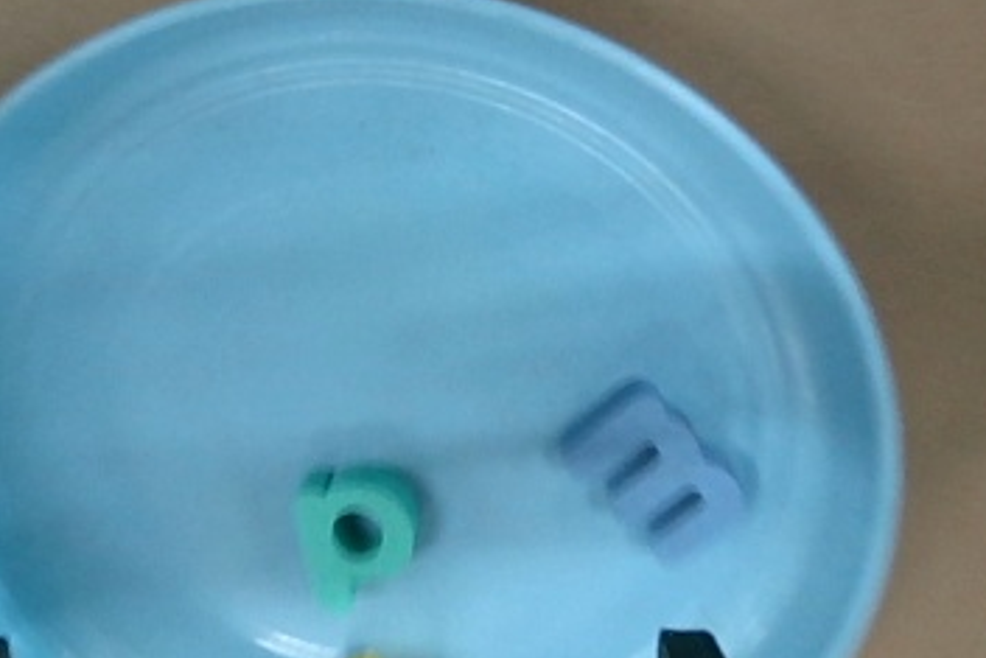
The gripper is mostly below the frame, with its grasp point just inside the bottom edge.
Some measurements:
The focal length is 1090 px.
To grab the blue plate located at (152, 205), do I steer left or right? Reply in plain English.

Confirmed: left.

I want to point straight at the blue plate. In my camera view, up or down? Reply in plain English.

The answer is up.

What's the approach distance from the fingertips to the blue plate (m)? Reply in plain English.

Still 0.053 metres.

